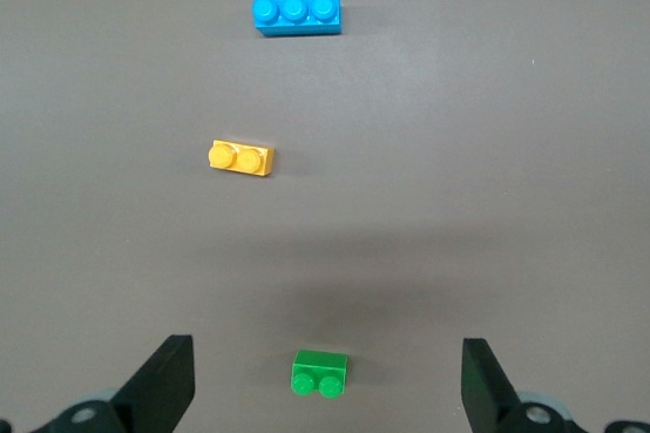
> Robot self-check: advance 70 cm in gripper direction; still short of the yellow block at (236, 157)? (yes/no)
No.
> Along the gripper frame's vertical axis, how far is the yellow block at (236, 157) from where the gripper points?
Go 5.2 cm up.
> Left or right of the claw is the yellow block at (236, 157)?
Confirmed: left.
